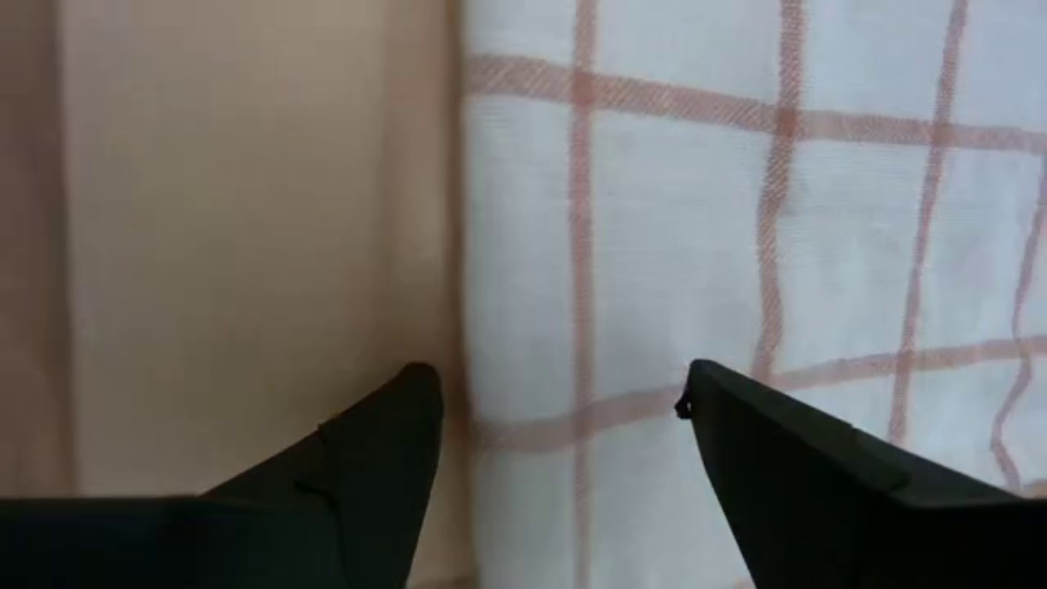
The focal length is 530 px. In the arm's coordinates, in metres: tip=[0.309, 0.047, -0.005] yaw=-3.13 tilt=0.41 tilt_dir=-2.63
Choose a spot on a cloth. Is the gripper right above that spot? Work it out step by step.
Cloth: at (754, 162)
Where the gripper would land: (561, 379)
Offset right in the image ≈ 0.051 m
Offset up in the image ≈ 0.047 m
Image right, in the arm's axes = (cos(yaw), sin(yaw)) = (cos(-3.13), sin(-3.13)) = (-1.000, -0.012)
Image up, in the arm's axes = (-sin(yaw), cos(yaw)) = (0.012, -1.000)
Move = offset right × image right + offset up × image up = 0.051 × (-1.000, -0.012) + 0.047 × (0.012, -1.000) = (-0.050, -0.048) m
Target = tip + move = (0.309, 0.047) + (-0.050, -0.048) = (0.259, -0.001) m
Distance to move = √((-0.050)² + (-0.048)²) = 0.069 m
Lined up (within 0.02 m)? 0.069 ≥ 0.02, so no
